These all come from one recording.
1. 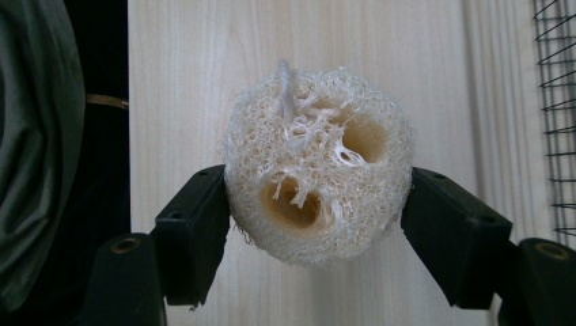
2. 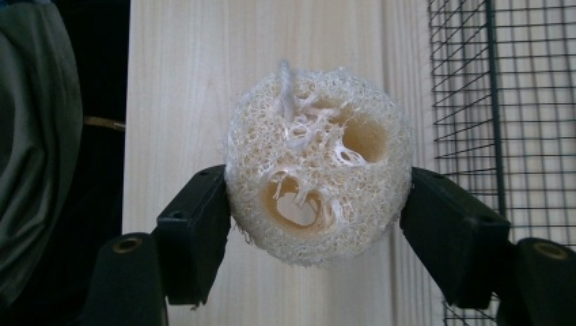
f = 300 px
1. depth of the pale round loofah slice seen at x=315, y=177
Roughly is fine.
8 cm
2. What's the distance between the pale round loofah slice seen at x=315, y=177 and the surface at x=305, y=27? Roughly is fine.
19 cm
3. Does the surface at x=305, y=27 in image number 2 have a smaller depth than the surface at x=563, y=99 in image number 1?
nope
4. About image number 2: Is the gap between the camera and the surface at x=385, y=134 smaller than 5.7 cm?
nope
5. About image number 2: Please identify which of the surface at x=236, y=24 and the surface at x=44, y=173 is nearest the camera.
the surface at x=236, y=24
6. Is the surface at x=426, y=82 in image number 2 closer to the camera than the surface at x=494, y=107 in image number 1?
nope
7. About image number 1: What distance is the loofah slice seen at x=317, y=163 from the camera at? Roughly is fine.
8 cm
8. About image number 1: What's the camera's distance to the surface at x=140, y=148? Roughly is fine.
18 cm
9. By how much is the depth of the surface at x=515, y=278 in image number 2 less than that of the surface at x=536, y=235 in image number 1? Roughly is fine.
10 cm
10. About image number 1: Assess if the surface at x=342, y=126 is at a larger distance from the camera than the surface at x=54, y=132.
nope
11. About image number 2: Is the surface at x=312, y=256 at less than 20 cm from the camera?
yep
